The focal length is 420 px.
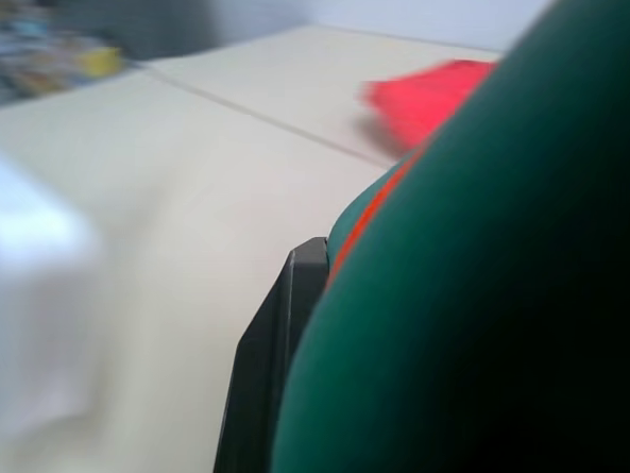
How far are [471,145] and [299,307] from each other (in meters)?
0.039

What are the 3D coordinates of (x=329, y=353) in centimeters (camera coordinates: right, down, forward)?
(0.2, 1.8, 6.4)

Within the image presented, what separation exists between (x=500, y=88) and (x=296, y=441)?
58 mm

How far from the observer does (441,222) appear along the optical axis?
60mm

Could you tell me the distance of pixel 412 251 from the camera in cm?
6.1

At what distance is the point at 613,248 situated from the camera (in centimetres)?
5.5

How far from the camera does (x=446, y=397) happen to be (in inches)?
2.38

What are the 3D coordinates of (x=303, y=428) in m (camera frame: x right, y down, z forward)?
(-0.002, 0.028, 0.062)

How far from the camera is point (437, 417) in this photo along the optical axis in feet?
0.198

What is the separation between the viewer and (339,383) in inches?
2.43

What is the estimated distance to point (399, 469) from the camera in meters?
0.059

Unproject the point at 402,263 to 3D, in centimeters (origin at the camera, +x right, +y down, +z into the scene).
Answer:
(1.3, 0.4, 6.1)

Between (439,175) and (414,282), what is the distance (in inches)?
0.64

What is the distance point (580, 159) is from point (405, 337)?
0.108ft

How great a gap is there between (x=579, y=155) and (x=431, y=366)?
1.35 inches

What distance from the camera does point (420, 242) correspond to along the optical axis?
61 mm

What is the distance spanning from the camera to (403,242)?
62 mm
